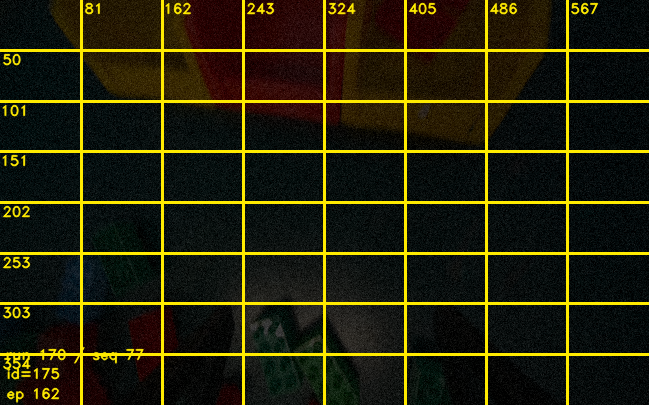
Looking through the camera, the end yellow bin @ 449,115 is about 6.9 inches away.
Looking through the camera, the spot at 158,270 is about 10.1 inches away.
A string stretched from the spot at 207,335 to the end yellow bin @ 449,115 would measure 7.7 inches.
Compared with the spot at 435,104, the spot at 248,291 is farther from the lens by 2.7 inches.
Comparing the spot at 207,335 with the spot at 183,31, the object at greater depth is the spot at 183,31.
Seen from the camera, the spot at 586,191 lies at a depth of 7.9 inches.
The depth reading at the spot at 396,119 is 7.3 inches.
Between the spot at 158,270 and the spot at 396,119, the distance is 11.5 inches.
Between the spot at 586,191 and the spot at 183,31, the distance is 14.0 inches.
